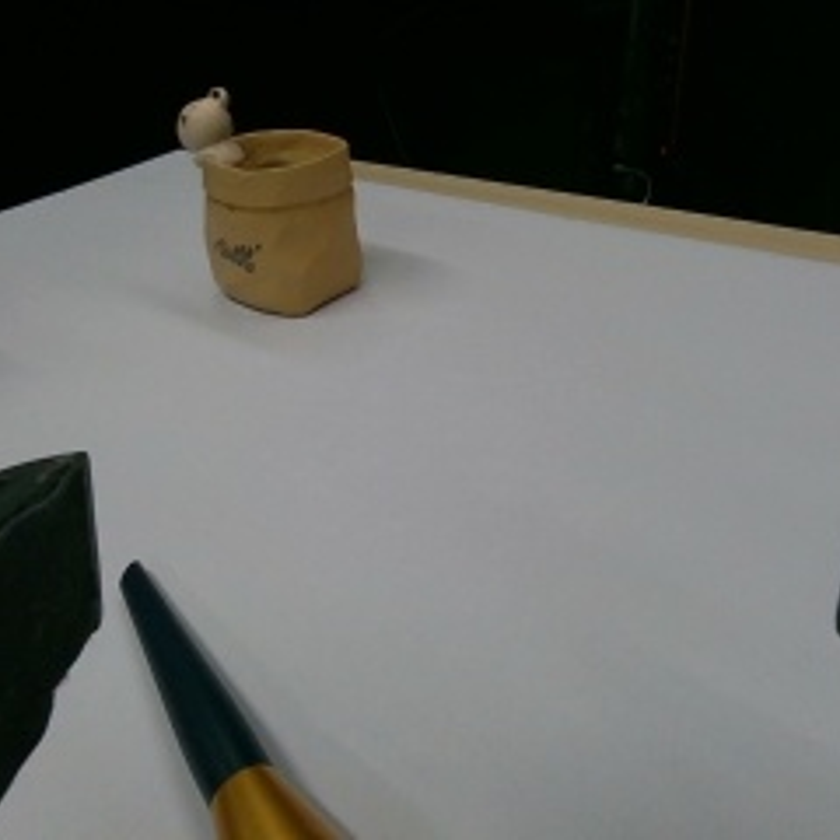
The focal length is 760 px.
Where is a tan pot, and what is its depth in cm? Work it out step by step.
Pixel: (281, 201)
Endpoints: (209, 228), (352, 217)
Apparent span = sqrt((352 - 209)**2 + (228 - 217)**2) = 143 px
Physical span ~ 7.3 cm
Distance = focal length * physical span / apparent span = 760 * 7.3 / 143 = 38.8 cm
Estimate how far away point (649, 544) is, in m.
0.239
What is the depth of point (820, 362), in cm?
30.9
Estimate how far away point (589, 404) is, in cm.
30.2
